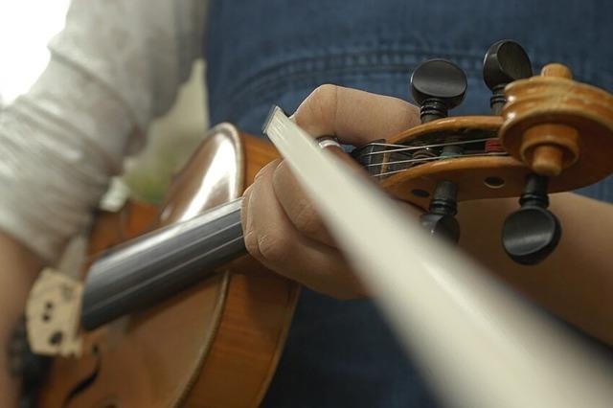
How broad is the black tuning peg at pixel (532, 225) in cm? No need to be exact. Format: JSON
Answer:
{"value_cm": 2}
